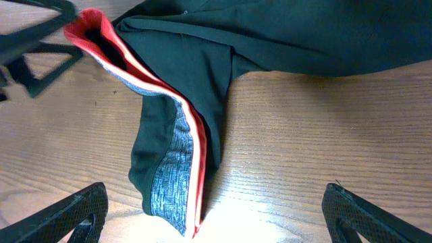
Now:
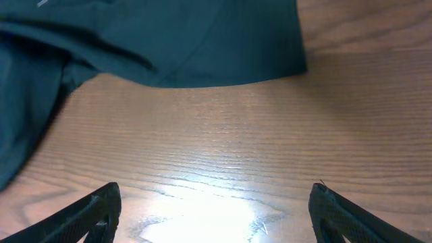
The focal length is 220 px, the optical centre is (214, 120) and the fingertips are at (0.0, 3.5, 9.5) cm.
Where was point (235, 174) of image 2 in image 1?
[254, 195]
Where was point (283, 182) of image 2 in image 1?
[302, 206]
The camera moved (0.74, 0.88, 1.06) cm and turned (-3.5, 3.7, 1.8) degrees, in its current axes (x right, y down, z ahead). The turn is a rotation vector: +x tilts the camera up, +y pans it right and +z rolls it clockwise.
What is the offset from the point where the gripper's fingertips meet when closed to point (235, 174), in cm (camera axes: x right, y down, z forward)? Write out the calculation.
Same point in image 1: (254, 195)
Lens distortion: small
Corrected for the turn = (254, 195) rotated by (3.5, -3.7, -1.8) degrees = (241, 179)
Disparity in x = 241 - 235 = 6 px, too small to triangulate
Estimated depth ≈ 25.4 cm
Right of the camera = (x - centre x) × depth / focal length = (235 - 214) × 25.4 / 220 = 2.4 cm
Down from the camera = (y - centre y) × depth / focal length = (174 - 120) × 25.4 / 220 = 6.2 cm
From the fingertips = (right, down, depth) - fingertips = (2.4, 6.2, 25.4) - (0.0, 3.5, 9.5) = (2.4, 2.7, 15.9) cm
Would the fingertips close on that exact spot? no
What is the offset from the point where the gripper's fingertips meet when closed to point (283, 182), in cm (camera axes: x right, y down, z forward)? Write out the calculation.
Same point in image 1: (302, 206)
Lens distortion: small
Corrected for the turn = (302, 206) rotated by (3.5, -3.7, -1.8) degrees = (287, 187)
Disparity in y = 187 - 182 = 5 px, too small to triangulate
Estimated depth ≈ 24.2 cm
Right of the camera = (x - centre x) × depth / focal length = (283 - 214) × 24.2 / 220 = 7.6 cm
Down from the camera = (y - centre y) × depth / focal length = (182 - 120) × 24.2 / 220 = 6.8 cm
From the fingertips = (right, down, depth) - fingertips = (7.6, 6.8, 24.2) - (0.0, 3.5, 9.5) = (7.6, 3.3, 14.7) cm
Would the fingertips close on that exact spot? no
